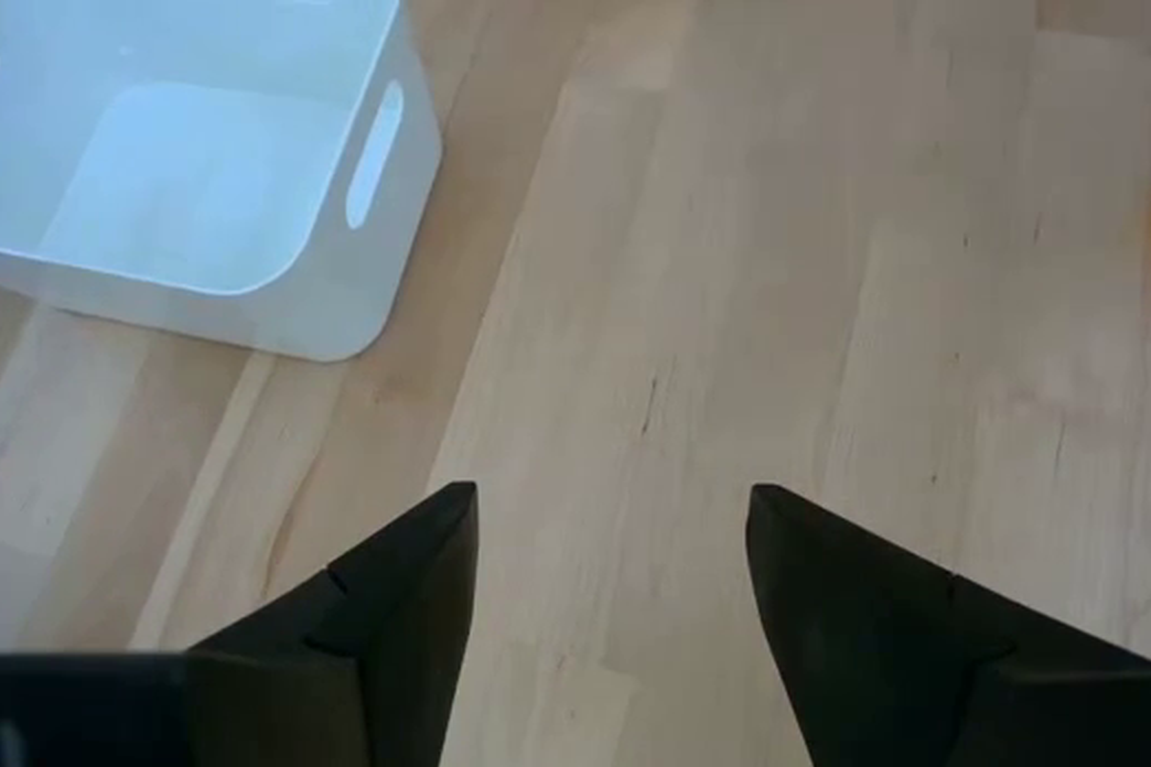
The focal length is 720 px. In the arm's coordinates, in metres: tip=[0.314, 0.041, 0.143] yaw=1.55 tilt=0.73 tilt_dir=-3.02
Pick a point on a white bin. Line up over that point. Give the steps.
White bin: at (179, 184)
Going straight down, the gripper lands at: (629, 613)
Error right in the picture ≈ -0.201 m
Error up in the picture ≈ 0.194 m
Picture right, in the arm's axes = (cos(yaw), sin(yaw)) = (cos(1.55), sin(1.55)) = (0.021, 1.000)
Picture up, in the arm's axes = (-sin(yaw), cos(yaw)) = (-1.000, 0.021)
Move = error right × picture right + error up × picture up = -0.201 × (0.021, 1.000) + 0.194 × (-1.000, 0.021) = (-0.198, -0.197) m
Goal = tip + move = (0.314, 0.041) + (-0.198, -0.197) = (0.116, -0.156) m
Length of the move = √((-0.198)² + (-0.197)²) = 0.279 m
Lined up already (within 0.02 m)? 0.279 ≥ 0.02, so no
